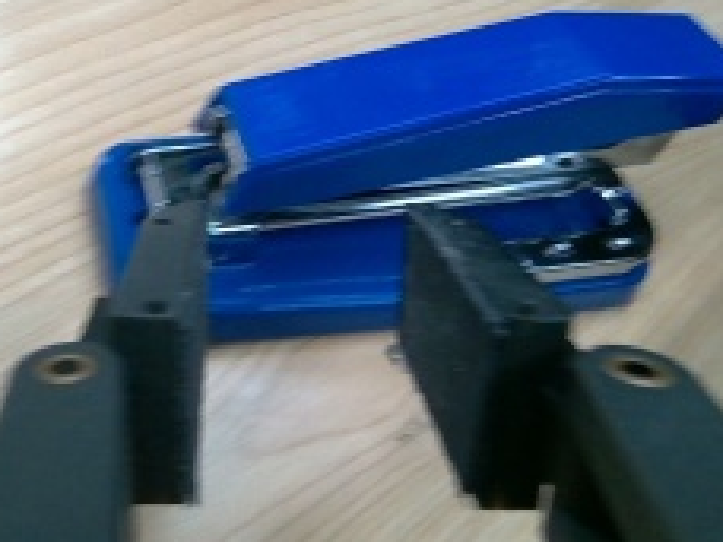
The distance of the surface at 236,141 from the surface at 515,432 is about 75 millimetres.
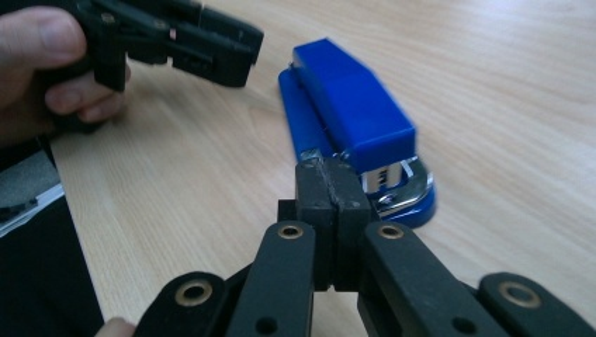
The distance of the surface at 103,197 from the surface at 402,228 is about 181 millimetres.
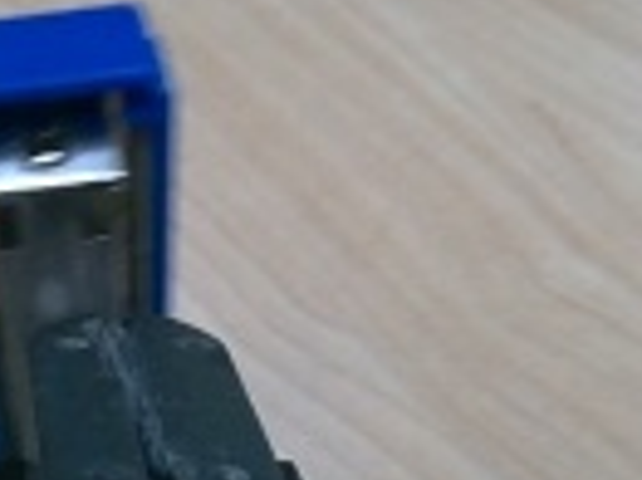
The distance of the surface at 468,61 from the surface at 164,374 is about 249 millimetres.
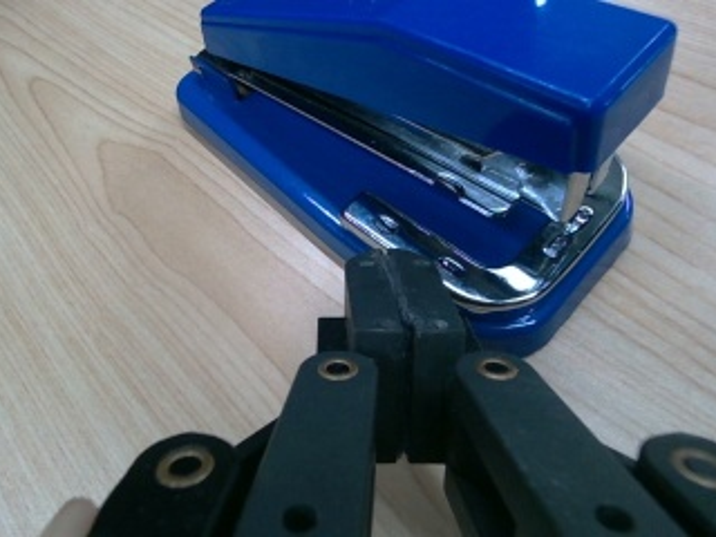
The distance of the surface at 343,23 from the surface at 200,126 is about 74 millimetres.
